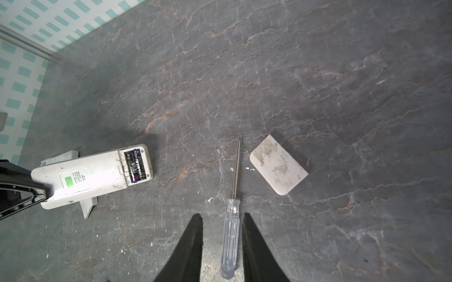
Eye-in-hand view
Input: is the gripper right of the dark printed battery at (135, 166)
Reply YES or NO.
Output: YES
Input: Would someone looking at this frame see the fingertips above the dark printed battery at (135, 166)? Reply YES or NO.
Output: NO.
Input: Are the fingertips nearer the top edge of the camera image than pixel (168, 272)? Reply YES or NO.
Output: YES.
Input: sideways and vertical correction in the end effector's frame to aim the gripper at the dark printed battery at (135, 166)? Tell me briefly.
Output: Move 12.4 cm to the left and 5.4 cm down.
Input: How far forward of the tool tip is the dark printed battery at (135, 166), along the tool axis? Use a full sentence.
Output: To be level with the dark printed battery at (135, 166), the gripper must still advance 12.7 cm.
